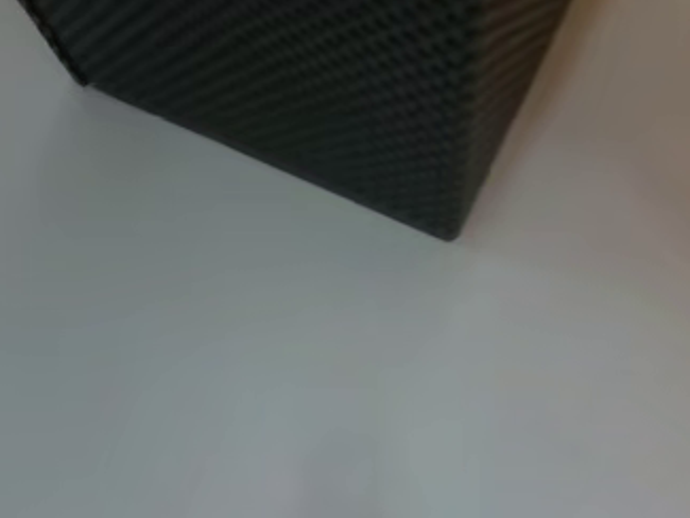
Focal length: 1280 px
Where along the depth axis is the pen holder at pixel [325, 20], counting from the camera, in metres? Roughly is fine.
0.14 metres
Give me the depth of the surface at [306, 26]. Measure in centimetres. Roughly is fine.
15 centimetres
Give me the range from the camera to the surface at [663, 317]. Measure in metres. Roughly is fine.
0.21 metres
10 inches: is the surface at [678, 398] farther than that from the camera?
no
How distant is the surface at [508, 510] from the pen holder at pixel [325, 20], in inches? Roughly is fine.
3 inches
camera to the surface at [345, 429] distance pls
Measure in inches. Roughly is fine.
8 inches
